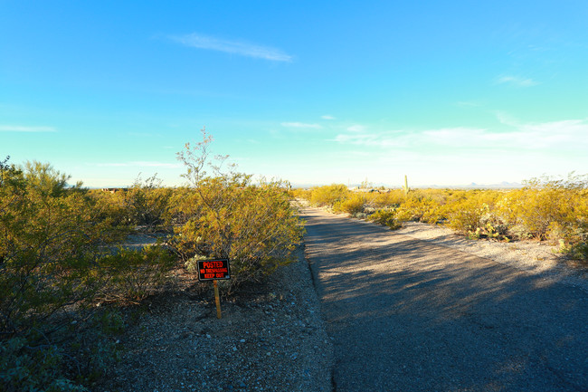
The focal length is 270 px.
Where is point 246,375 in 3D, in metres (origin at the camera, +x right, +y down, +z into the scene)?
(-0.60, 2.27, 3.39)

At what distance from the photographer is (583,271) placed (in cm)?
668

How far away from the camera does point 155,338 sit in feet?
13.1

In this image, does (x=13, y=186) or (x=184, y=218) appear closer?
(x=13, y=186)

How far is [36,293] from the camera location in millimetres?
3029

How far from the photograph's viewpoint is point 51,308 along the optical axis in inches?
131

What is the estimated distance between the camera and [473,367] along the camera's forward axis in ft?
11.3

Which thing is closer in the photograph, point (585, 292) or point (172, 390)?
point (172, 390)

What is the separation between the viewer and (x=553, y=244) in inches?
362

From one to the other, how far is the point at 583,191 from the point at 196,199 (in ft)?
41.8

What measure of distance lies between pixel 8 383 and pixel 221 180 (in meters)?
4.50

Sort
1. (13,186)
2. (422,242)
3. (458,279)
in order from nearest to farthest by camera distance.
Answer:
(13,186)
(458,279)
(422,242)

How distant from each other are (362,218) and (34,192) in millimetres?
19460

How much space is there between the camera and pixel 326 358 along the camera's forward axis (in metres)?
3.80

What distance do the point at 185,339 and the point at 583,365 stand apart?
5290mm

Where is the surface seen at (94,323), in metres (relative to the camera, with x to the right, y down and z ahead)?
(-2.42, 1.54, 3.24)

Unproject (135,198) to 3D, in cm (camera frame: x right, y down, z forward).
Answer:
(-798, 14, 1344)

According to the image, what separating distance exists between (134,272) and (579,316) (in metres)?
7.74

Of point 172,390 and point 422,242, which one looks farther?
point 422,242

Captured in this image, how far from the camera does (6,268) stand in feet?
10.4

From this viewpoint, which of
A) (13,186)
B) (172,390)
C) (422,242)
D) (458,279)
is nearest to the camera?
(172,390)

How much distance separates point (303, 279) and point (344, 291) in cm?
134

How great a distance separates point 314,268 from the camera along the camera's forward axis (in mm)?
8359
